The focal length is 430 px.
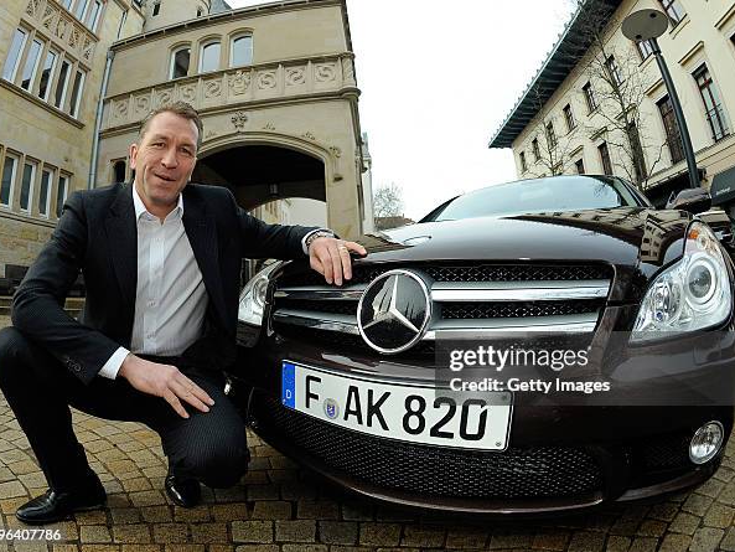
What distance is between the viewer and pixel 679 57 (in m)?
13.0

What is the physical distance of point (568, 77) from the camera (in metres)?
18.2

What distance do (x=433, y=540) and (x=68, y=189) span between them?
14.3 meters

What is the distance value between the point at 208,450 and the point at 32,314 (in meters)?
0.64

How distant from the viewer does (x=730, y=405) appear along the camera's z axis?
101 centimetres

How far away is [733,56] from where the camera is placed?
11.2m

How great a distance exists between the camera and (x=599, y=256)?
1.07 meters

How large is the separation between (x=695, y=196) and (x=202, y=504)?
8.28 ft

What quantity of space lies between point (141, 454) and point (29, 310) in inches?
34.3

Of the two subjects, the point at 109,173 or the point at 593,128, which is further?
the point at 593,128

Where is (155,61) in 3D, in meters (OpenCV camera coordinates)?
(-6.35, -6.43, 12.82)

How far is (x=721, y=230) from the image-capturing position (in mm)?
3875

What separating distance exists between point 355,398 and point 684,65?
16.6m

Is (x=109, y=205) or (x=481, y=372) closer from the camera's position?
(x=481, y=372)

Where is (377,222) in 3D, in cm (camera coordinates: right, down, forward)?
(91, -487, 3906)

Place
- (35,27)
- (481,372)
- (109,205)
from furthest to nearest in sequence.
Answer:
(35,27) → (109,205) → (481,372)

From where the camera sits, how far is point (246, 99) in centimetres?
1114

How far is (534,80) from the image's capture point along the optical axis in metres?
19.1

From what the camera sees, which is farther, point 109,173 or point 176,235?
point 109,173

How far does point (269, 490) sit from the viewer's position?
1.47 meters

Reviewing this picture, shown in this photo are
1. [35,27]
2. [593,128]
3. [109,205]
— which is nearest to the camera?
[109,205]

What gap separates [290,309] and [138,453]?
1054 millimetres

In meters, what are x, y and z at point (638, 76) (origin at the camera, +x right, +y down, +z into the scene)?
(9.10, -6.69, 14.35)
